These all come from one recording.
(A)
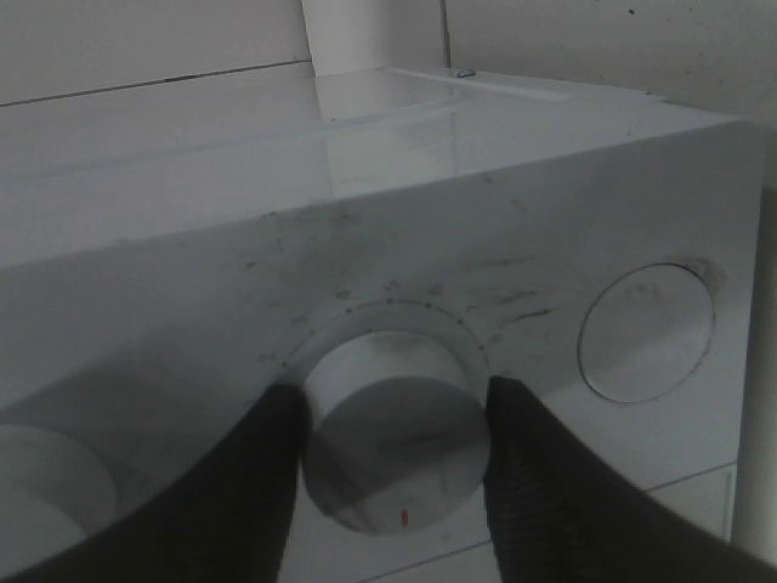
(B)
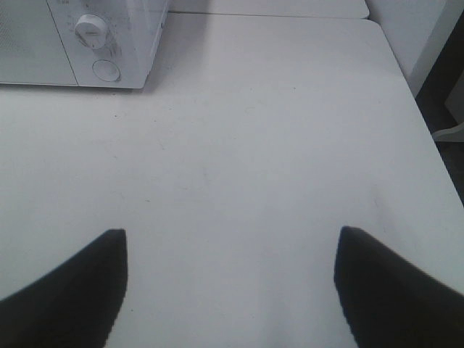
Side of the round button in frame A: right.
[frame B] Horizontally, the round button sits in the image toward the left.
